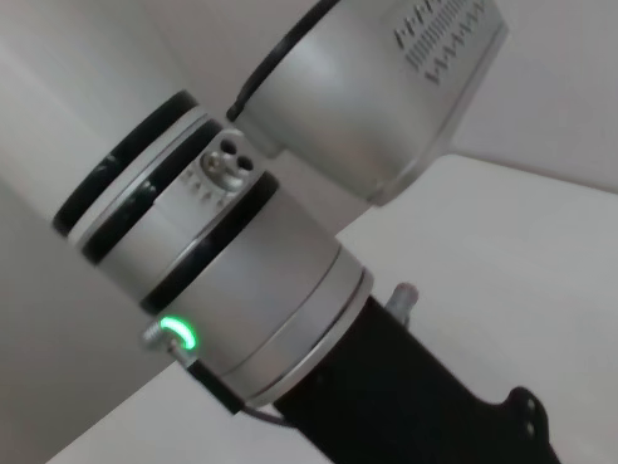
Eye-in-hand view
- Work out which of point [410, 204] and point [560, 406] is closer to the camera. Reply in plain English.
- I'd say point [560, 406].
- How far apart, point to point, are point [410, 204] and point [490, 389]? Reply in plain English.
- Around 12.8 inches.
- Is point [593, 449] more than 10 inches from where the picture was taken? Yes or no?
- yes
